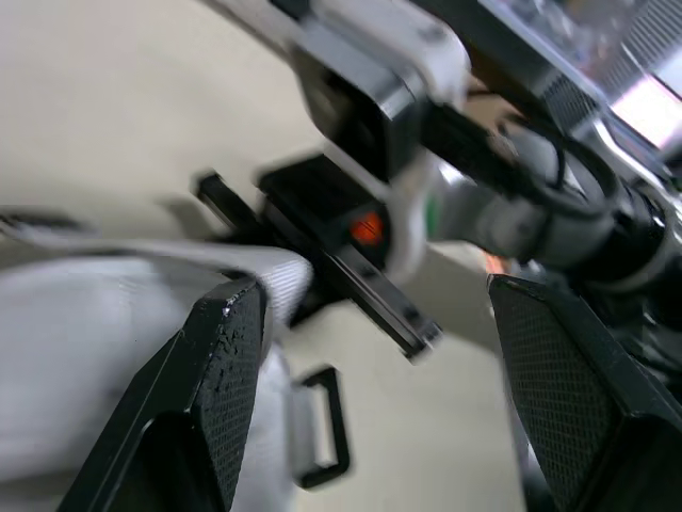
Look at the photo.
distance from the surface at (412, 357) to the surface at (226, 26) is roughly 296 millimetres
Comparing how far the surface at (372, 190) and the surface at (164, 213) are from the camera, the farther is the surface at (164, 213).
Depth-wise, of the surface at (412, 357) and the surface at (572, 460), the nearer is the surface at (572, 460).
Judging by eye, the surface at (611, 431) is 59 millimetres from the camera.
